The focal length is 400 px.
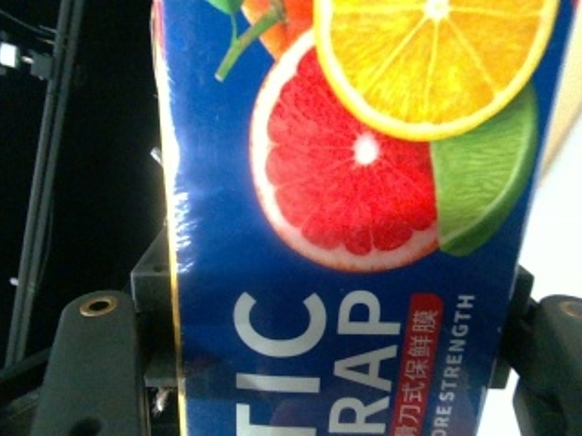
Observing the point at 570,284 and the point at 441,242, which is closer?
the point at 441,242

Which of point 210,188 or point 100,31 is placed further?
point 100,31

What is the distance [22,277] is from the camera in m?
0.862

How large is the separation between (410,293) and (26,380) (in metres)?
0.067

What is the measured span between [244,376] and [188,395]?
0.012 m

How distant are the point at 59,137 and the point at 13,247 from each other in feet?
0.909

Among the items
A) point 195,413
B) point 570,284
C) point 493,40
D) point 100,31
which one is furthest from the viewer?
point 100,31

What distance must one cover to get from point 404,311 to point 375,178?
0.025 m

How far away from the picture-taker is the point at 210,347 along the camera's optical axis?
0.073 m

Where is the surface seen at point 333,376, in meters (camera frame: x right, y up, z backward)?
(0.008, -0.030, -0.075)

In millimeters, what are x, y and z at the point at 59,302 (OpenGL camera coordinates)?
(-566, -206, -934)

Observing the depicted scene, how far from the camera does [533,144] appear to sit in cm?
6.3

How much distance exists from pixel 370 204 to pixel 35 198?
0.950 metres

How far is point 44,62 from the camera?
76.6 centimetres

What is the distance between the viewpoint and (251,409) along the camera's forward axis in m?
0.078

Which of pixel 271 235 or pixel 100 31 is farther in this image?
pixel 100 31

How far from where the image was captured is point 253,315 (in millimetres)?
71

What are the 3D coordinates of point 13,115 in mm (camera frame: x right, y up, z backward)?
(-576, 214, -789)

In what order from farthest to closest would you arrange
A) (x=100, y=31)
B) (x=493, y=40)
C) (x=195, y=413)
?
1. (x=100, y=31)
2. (x=195, y=413)
3. (x=493, y=40)

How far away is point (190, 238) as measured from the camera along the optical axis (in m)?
0.067

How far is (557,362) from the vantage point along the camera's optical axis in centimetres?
6.2

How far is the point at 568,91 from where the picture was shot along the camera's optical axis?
0.250m
